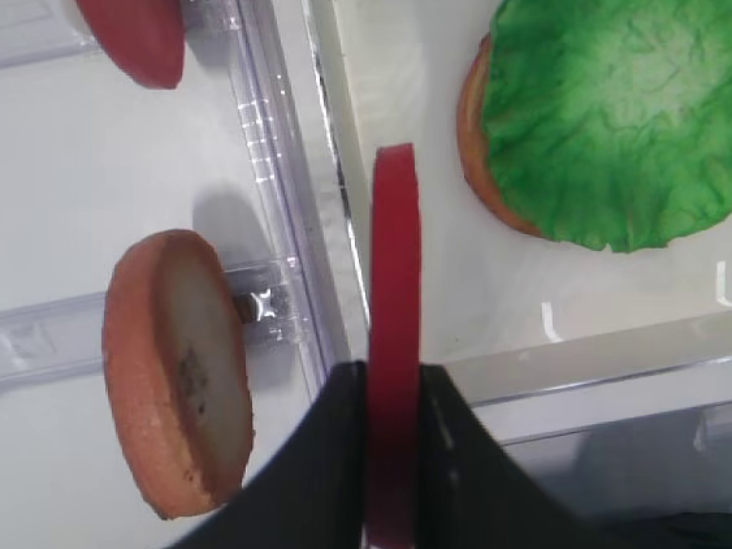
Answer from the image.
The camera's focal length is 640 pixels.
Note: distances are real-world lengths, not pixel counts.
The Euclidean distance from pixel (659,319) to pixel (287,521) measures 254 mm.
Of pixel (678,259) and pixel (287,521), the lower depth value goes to pixel (287,521).
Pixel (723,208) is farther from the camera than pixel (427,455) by 150 mm.
